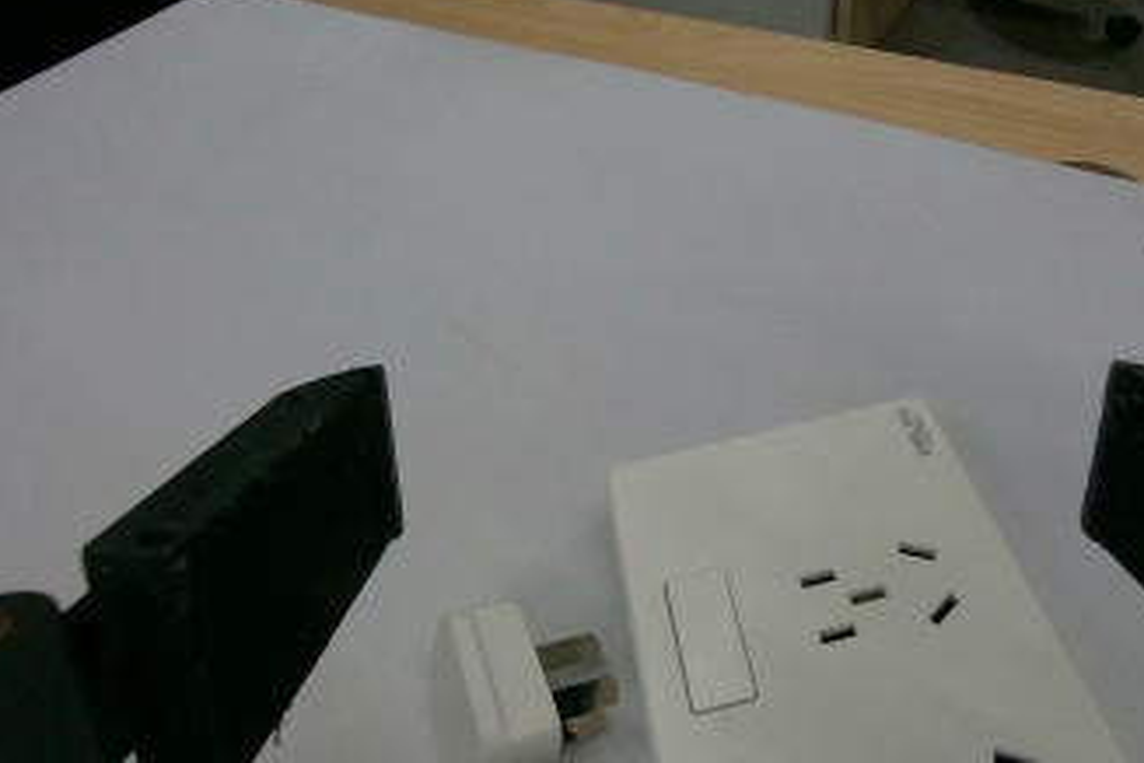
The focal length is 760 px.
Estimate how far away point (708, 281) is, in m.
0.27
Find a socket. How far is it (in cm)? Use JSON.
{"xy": [844, 607], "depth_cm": 16.3}
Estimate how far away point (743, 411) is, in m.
0.23
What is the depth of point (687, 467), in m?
0.19
